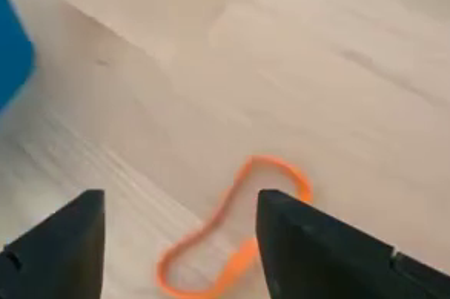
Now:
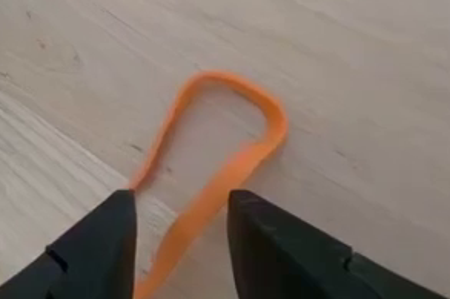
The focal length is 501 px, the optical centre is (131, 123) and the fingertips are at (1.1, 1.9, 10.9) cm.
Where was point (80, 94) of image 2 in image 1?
[171, 161]
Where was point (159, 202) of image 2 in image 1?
[224, 239]
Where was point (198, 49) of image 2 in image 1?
[254, 138]
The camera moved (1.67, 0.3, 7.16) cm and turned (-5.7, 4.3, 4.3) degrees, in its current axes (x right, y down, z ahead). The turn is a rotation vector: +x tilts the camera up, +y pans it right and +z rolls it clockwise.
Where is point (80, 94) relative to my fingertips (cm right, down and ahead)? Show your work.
Same point in image 1: (171, 161)
Lens distortion: small
With the camera's turn undone = (171, 161) rotated by (5.7, -4.3, -4.3) degrees = (134, 109)
Parallax in x = 134 − 80 = 54 px
Pixels from centre = 134 − 131 = 3 px
Depth = (focal length × move right − pixels from centre × move ahead) / parallax = (501 × 1.67 − 3 × 7.16) / 54 = (836.67 − 21.48) / 54 = 815.19 / 54 = 15.1 cm
Right of the camera = (x − centre x) × depth / focal length = (80 − 131) × 15.1 / 501 = -1.5 cm
Down from the camera = (y − centre y) × depth / focal length = (94 − 123) × 15.1 / 501 = -0.9 cm
From the fingertips = (right, down, depth) − fingertips = (-1.5, -0.9, 15.1) − (1.1, 1.9, 10.9) = (-2.6, -2.8, 4.2) cm
If I closed now, would that point be between the fingertips? no
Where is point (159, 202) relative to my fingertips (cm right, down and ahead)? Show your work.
Same point in image 1: (224, 239)
Lens distortion: small
With the camera's turn undone = (224, 239) rotated by (5.7, -4.3, -4.3) degrees = (191, 181)
Parallax in x = 191 − 159 = 32 px
Pixels from centre = 191 − 131 = 60 px
Depth = (focal length × move right − pixels from centre × move ahead) / parallax = (501 × 1.67 − 60 × 7.16) / 32 = (836.67 − 429.6) / 32 = 407.07 / 32 = 12.7 cm
Right of the camera = (x − centre x) × depth / focal length = (159 − 131) × 12.7 / 501 = 0.7 cm
Down from the camera = (y − centre y) × depth / focal length = (202 − 123) × 12.7 / 501 = 2.0 cm
From the fingertips = (right, down, depth) − fingertips = (0.7, 2.0, 12.7) − (1.1, 1.9, 10.9) = (-0.4, 0.1, 1.8) cm
If I closed now, would that point be between the fingertips? no
